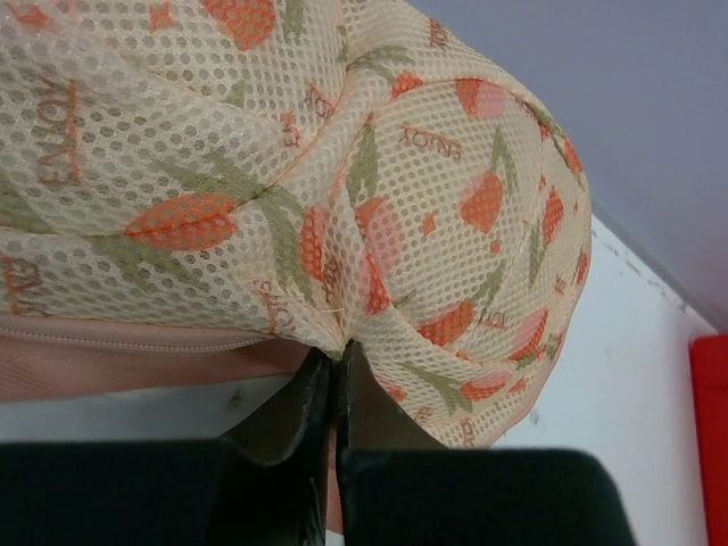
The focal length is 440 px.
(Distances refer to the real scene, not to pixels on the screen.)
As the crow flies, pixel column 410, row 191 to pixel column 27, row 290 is 10 centimeters.
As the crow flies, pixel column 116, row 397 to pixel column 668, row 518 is 34 centimeters.
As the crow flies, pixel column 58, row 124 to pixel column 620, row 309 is 33 centimeters.
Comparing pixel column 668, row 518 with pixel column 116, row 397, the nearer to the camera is pixel column 116, row 397.
